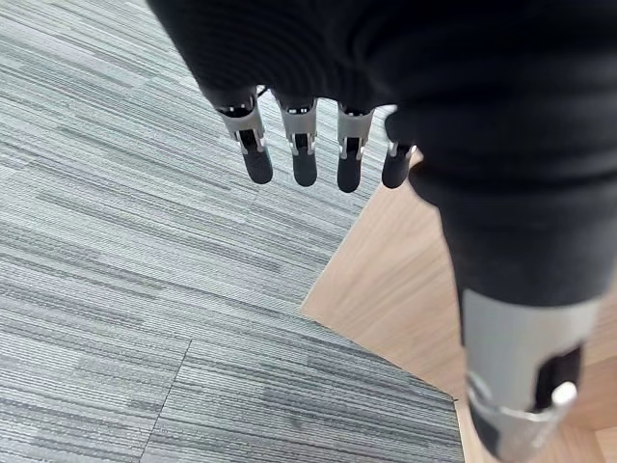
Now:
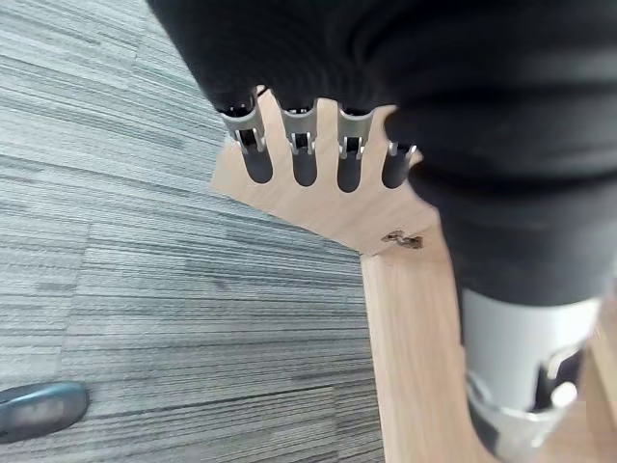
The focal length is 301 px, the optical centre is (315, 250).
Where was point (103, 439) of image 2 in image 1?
out of view
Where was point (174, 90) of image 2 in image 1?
[280, 223]
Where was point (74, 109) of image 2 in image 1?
[202, 238]
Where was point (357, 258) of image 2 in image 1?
[450, 405]
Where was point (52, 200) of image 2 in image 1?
[165, 315]
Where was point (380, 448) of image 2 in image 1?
out of view
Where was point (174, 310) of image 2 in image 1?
[246, 449]
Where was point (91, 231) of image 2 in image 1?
[188, 349]
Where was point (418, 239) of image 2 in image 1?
hidden
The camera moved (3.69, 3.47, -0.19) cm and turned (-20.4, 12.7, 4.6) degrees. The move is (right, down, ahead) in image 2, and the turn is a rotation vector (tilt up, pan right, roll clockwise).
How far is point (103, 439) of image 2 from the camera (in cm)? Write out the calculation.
Same point in image 1: out of view, so can't triangulate
Estimated depth ≈ 37.3 cm
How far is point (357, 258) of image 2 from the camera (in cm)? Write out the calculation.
Same point in image 1: (450, 405)
Lens distortion: small
Without the rotation = (450, 405) rotated by (20.4, -12.7, -4.6) degrees = (373, 273)
Parallax in x = 373 - 357 = 16 px
Pixels from centre = 373 - 315 = 58 px
Depth = (focal length * move right - pixels from centre * move ahead) / parallax = (301 * 3.69 - 58 * (-0.19)) / 16 = (1110.69 - (-11.02)) / 16 = 1121.71 / 16 = 70.1 cm
